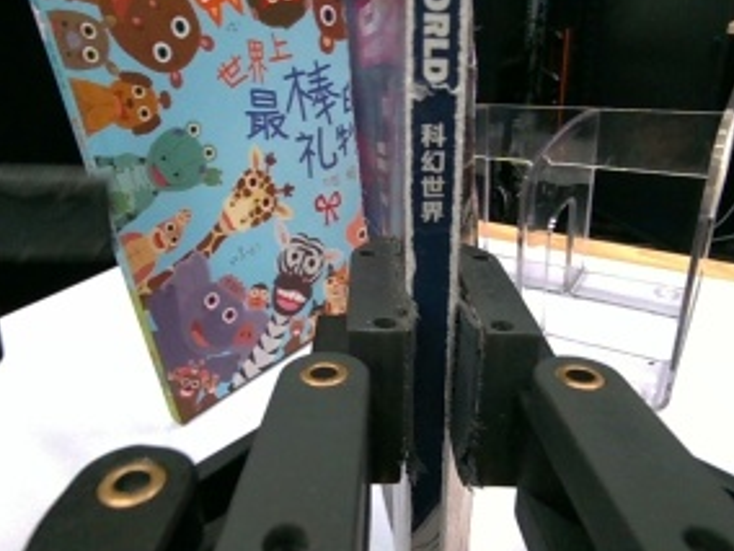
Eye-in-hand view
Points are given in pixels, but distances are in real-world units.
Judging from the image, how far is point (277, 247) from point (637, 16)?
Answer: Roughly 66.1 in in a straight line.
What's the camera depth reading for point (115, 86)?
Answer: I'd say 9.8 in.
What depth does the camera see point (531, 200) at?
Answer: Its depth is about 11.4 in.
Of the two, point (153, 151) and point (701, 373), which one is farther back?
Answer: That's point (701, 373).
